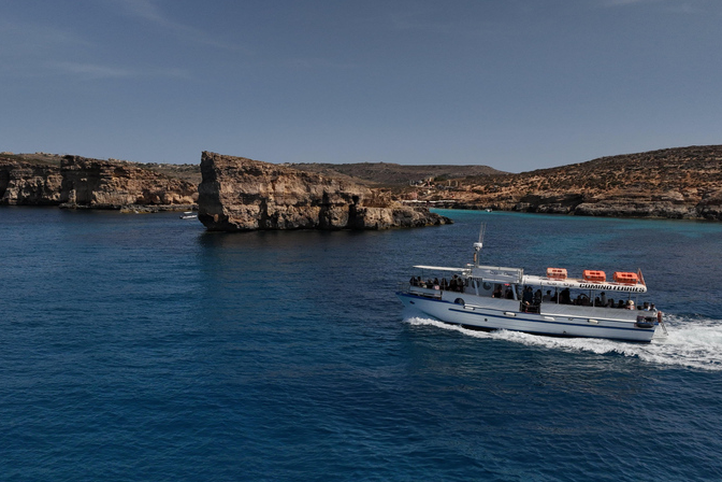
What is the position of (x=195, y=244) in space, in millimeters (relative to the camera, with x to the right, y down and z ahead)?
(-25389, 607, 75011)

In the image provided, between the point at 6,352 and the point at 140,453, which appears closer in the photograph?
the point at 140,453

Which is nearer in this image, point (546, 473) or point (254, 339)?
point (546, 473)

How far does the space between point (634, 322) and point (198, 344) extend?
2845 centimetres

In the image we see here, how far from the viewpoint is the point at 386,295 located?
44.9 meters

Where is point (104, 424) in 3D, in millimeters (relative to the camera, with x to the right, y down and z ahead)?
(-10873, 7783, 21005)

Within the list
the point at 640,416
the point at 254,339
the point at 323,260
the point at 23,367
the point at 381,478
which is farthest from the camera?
the point at 323,260

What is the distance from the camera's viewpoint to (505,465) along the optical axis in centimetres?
1851

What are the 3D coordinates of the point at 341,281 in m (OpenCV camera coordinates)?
(-2.03, 4.16, 50.28)

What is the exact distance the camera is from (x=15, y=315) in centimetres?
3626

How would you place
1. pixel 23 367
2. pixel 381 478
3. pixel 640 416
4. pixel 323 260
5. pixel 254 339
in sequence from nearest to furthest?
pixel 381 478
pixel 640 416
pixel 23 367
pixel 254 339
pixel 323 260

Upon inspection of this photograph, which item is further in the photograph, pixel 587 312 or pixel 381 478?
pixel 587 312

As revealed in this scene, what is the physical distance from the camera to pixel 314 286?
47.5 metres

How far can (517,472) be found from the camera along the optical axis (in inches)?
711

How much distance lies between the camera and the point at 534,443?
65.3ft

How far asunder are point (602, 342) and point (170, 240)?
6731cm

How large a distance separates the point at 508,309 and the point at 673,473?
55.8 feet

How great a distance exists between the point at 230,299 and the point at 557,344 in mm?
26250

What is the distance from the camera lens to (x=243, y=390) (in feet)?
80.1

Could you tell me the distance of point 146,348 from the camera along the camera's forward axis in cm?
3000

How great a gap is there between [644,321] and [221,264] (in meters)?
44.2

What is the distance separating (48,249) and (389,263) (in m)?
47.6

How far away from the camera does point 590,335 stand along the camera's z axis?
1308 inches
